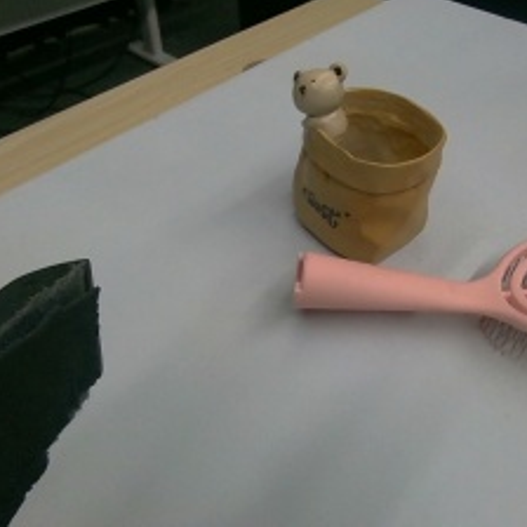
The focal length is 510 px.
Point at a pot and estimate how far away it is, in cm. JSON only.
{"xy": [370, 175], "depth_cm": 25.9}
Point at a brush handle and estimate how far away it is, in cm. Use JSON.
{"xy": [377, 285], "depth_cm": 26.4}
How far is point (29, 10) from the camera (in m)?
1.55
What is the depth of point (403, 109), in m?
0.30
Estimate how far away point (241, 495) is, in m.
0.22
